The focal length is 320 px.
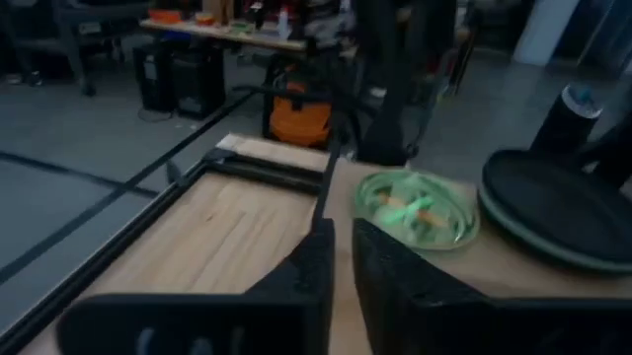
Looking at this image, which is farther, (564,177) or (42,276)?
(42,276)

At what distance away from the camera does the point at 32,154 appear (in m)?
2.13

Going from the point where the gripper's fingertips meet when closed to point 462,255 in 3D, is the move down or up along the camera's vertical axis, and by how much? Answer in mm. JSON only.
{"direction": "down", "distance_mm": 68}

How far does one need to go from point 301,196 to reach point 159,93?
8.723 ft

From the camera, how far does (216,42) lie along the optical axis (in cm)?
281.1

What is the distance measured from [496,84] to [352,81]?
2826mm

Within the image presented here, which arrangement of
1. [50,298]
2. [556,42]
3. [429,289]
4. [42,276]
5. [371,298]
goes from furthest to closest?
1. [556,42]
2. [42,276]
3. [50,298]
4. [371,298]
5. [429,289]

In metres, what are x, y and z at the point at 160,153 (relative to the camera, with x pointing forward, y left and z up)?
(2.314, 1.149, 0.199)

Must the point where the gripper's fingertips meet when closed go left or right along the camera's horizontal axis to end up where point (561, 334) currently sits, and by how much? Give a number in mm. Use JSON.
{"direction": "right", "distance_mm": 17}

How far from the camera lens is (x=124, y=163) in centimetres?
215.9

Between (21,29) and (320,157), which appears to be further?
(21,29)

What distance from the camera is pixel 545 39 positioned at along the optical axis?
4626mm

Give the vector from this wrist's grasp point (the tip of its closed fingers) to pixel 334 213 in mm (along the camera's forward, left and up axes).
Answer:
(299, -10, -23)

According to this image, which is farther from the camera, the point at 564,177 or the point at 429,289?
the point at 564,177

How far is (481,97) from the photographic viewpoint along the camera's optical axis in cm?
398.2

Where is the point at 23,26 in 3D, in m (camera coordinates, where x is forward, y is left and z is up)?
(2.921, 2.718, 1.425)

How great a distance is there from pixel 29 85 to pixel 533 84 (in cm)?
601.5

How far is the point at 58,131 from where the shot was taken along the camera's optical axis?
94.82 inches

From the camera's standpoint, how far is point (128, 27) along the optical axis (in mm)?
3180

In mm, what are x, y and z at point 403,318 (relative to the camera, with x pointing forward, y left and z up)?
(62, -17, -27)

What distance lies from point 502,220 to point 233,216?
1.427ft

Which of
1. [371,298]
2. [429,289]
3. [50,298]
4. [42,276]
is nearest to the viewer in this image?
[429,289]

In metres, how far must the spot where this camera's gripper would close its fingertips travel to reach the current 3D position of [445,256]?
0.29

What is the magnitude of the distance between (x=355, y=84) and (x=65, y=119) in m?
2.36

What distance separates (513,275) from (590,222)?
11.1 cm

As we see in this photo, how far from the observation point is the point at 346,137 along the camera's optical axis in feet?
8.68

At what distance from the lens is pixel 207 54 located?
2745 millimetres
